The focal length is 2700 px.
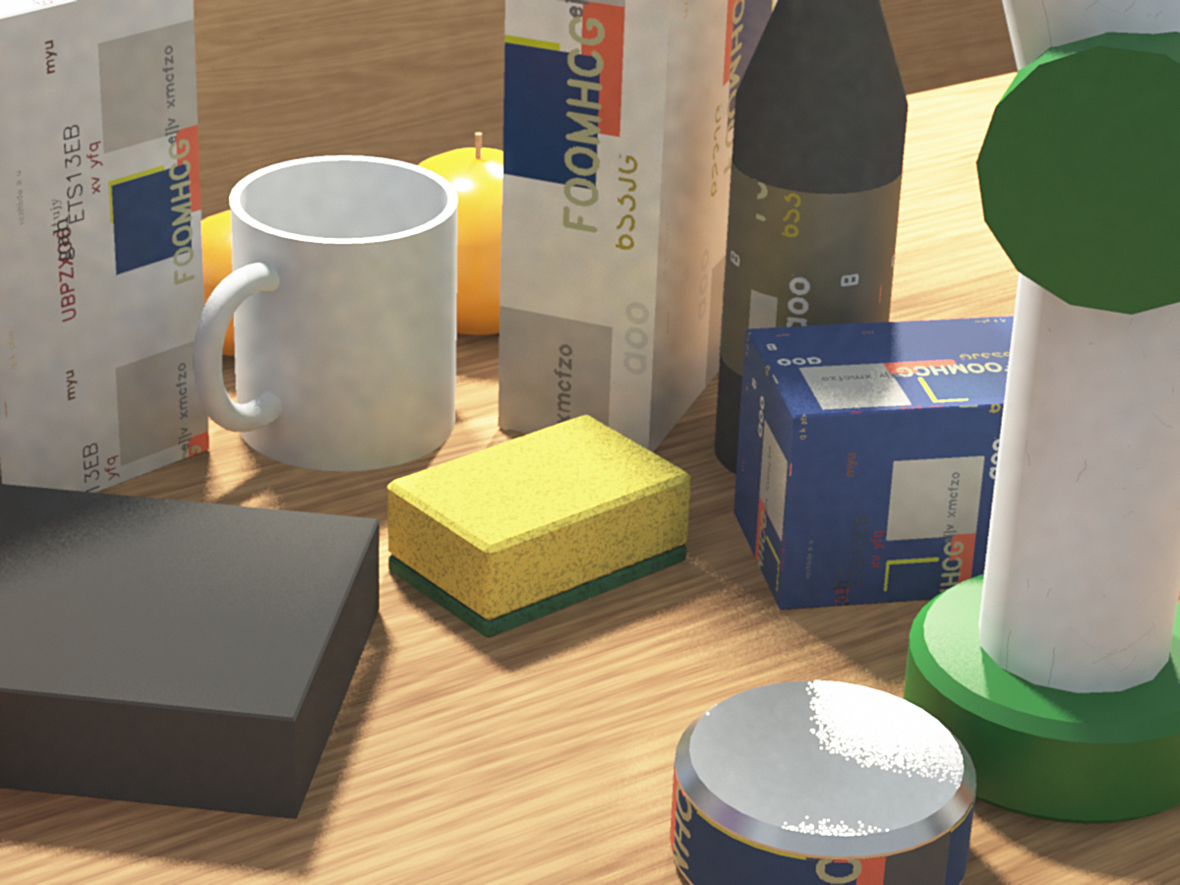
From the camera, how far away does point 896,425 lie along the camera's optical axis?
870 millimetres

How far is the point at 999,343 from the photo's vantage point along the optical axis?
91.5 cm

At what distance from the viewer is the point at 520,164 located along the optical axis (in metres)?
0.955

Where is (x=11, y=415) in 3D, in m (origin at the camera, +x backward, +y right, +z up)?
(-0.912, -0.196, 0.009)

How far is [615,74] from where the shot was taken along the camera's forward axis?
926mm

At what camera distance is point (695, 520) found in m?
0.949

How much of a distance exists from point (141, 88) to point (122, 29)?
2.3 centimetres

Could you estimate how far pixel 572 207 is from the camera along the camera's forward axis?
955mm

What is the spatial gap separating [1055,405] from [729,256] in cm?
22.0

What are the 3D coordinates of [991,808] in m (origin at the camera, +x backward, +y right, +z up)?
(-0.799, 0.119, -0.108)

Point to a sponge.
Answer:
(537, 524)

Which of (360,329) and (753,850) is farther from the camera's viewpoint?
(360,329)

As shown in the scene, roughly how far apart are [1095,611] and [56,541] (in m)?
0.323

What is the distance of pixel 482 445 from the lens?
994 mm

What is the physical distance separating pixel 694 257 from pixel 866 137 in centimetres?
10.5

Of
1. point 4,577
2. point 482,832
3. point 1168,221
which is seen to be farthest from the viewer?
point 4,577

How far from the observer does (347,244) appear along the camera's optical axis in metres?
0.932

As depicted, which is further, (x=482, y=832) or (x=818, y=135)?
(x=818, y=135)
